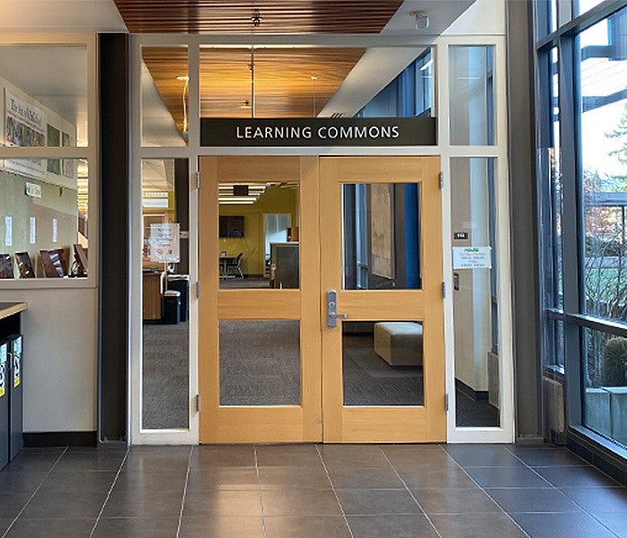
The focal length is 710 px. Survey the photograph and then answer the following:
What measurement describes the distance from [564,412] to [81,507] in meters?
3.41

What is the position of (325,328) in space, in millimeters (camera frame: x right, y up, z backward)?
(92, -454, -5422)

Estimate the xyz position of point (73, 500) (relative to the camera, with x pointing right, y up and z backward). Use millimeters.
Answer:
(-1407, -1360, -4180)

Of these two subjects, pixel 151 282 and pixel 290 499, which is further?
pixel 151 282

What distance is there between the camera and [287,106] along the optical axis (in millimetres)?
5465

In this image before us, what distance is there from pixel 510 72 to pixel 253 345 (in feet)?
9.42

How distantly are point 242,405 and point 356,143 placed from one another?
2181 mm

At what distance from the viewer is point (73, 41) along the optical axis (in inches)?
210

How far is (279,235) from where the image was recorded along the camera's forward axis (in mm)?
5473

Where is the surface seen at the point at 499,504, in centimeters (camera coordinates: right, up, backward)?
(107, -135, -410)

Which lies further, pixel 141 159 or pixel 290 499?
pixel 141 159

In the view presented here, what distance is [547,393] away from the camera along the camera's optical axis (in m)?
5.39

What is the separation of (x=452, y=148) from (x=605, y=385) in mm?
2039

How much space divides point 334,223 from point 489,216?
1213 mm

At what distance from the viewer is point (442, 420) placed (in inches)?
214

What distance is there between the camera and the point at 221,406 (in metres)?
5.40

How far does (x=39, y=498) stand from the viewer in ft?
13.9

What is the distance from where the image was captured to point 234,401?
5430 millimetres

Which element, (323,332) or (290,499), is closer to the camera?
(290,499)

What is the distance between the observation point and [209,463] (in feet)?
16.2

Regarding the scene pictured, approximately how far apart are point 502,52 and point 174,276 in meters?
3.06
